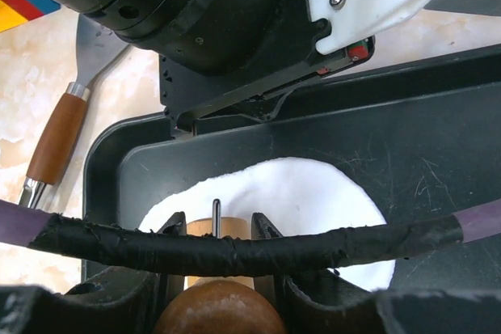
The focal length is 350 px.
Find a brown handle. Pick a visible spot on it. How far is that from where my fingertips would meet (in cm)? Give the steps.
Where the fingertips would meet: pixel (221, 219), depth ≈ 14.9 cm
Brown handle: pixel (53, 150), depth ≈ 28.7 cm
Ahead = object depth - fingertip depth = 28.7 - 14.9 = 13.8 cm
Right of the fingertips ≈ -14.2 cm
Down from the fingertips ≈ -3.7 cm
Total distance = √(ahead² + right² + down²) = √(13.8² + (-14.2)² + (-3.7)²) = 20.1 cm
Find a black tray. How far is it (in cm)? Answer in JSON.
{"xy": [444, 128], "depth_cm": 22.5}
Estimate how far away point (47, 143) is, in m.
0.286
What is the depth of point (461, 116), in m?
0.224
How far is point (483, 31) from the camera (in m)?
0.230
